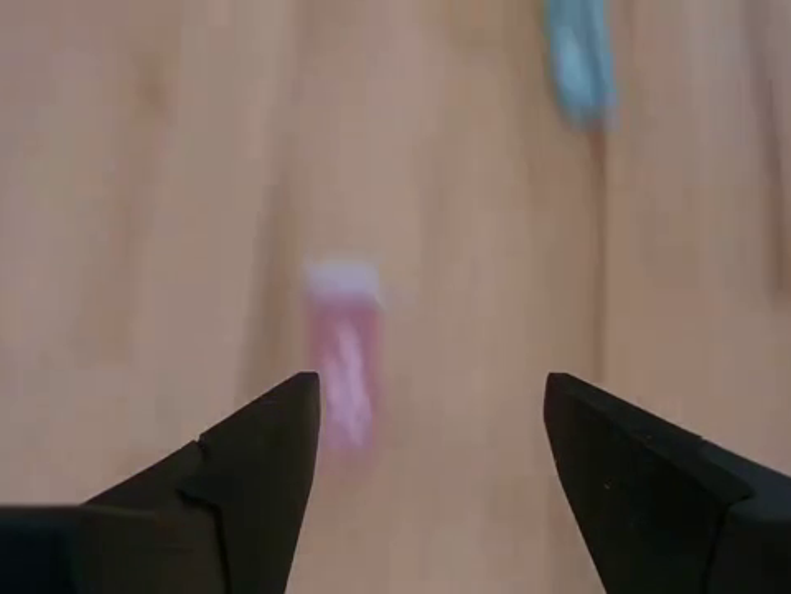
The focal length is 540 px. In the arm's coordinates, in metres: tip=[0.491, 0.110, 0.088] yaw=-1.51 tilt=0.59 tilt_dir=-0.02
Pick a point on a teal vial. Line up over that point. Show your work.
Teal vial: at (579, 61)
Going straight down, the gripper lands at: (403, 405)
Error right in the image: about 0.073 m
Error up in the image: about 0.141 m
Image right, in the arm's axes = (cos(yaw), sin(yaw)) = (cos(-1.51), sin(-1.51)) = (0.061, -0.998)
Image up, in the arm's axes = (-sin(yaw), cos(yaw)) = (0.998, 0.061)
Move = error right * image right + error up * image up = 0.073 * (0.061, -0.998) + 0.141 * (0.998, 0.061) = (0.145, -0.064) m
Goal = tip + move = (0.491, 0.110) + (0.145, -0.064) = (0.636, 0.046) m
Distance to move = sqrt(0.145^2 + (-0.064)^2) = 0.158 m
Lined up already (within 0.02 m)? 0.158 >= 0.02, so no
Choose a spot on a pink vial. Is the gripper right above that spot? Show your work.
Pink vial: at (345, 357)
Going straight down, the gripper lands at: (403, 405)
Error right in the image: about -0.022 m
Error up in the image: about 0.017 m
Image right, in the arm's axes = (cos(yaw), sin(yaw)) = (cos(-1.51), sin(-1.51)) = (0.061, -0.998)
Image up, in the arm's axes = (-sin(yaw), cos(yaw)) = (0.998, 0.061)
Move = error right * image right + error up * image up = -0.022 * (0.061, -0.998) + 0.017 * (0.998, 0.061) = (0.016, 0.023) m
Goal = tip + move = (0.491, 0.110) + (0.016, 0.023) = (0.507, 0.133) m
Distance to move = sqrt(0.016^2 + 0.023^2) = 0.028 m
Lined up (within 0.02 m)? 0.028 >= 0.02, so no
